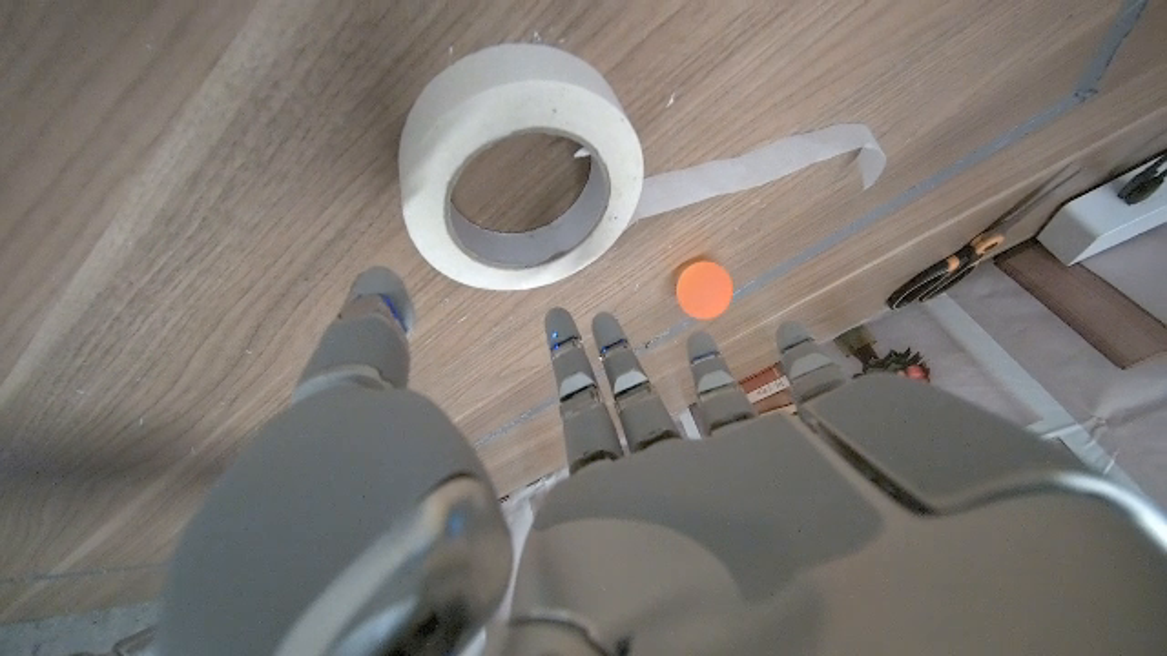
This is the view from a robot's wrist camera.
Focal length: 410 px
Query: Could you tell me the width of the tape roll?
A) 4.3 inches B) 6.7 inches
Result: A
Query: I need the width of the orange ball.
A) 0.2 inches B) 0.4 inches C) 1.6 inches D) 0.8 inches
Result: C
Query: What is the depth value of the orange ball?
A) 12.4 inches B) 19.5 inches
Result: A
Query: Camera distance of the tape roll?
A) 5.9 inches B) 3.2 inches C) 11.1 inches
Result: A
